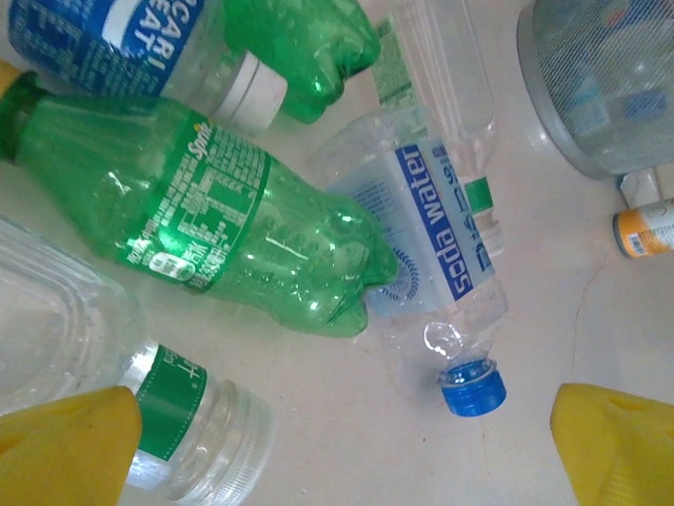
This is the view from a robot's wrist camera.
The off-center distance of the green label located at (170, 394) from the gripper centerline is 5.2 centimeters to the left.
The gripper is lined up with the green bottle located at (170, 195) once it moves 5.2 centimeters to the left and 3.4 centimeters up.
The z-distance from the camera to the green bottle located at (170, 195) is 12.4 centimeters.
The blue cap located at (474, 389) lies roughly 14.1 centimeters from the fingertips.
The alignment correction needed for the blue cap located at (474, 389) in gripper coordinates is 6.8 centimeters to the right and 8.3 centimeters down.
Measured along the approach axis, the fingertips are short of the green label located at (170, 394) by 2.2 centimeters.
